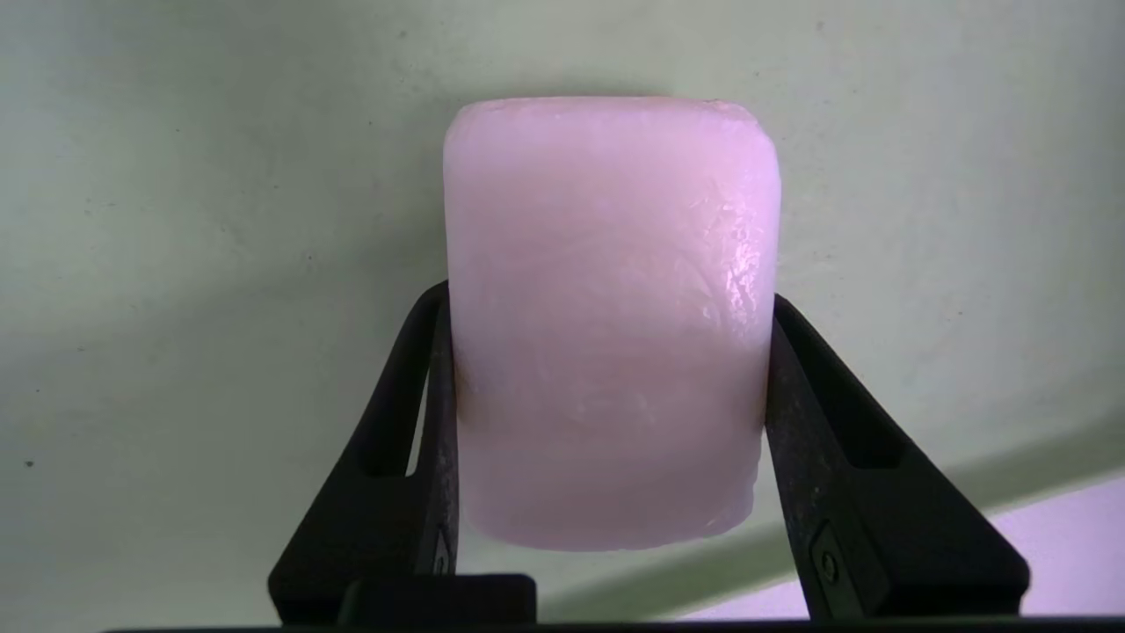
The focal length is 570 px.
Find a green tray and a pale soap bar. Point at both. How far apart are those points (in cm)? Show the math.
Green tray: at (175, 220), depth ≈ 12.7 cm
Pale soap bar: at (606, 325), depth ≈ 10.8 cm
Offset in the image plane ≈ 9.9 cm
Depth offset = 12.7 − 10.8 = 1.9 cm
Straight-line distance = √(offset in the image plane² + depth offset²) = √(9.9² + 1.9²) = 10.1 cm
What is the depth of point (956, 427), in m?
0.148
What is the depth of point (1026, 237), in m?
0.138
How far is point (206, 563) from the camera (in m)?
0.145
